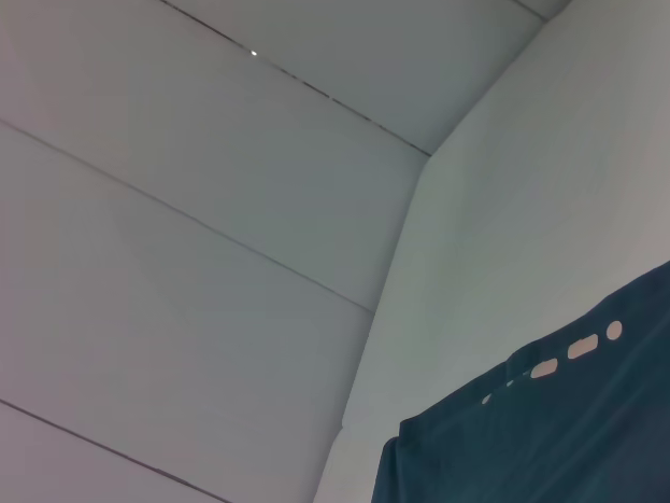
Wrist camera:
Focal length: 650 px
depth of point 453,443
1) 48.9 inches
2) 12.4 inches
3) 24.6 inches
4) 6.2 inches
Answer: 3
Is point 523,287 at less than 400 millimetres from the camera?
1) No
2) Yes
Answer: 1
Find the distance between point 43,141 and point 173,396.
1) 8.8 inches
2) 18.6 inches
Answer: 2
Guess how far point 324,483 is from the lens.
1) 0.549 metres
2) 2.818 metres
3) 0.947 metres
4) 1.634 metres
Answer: 3
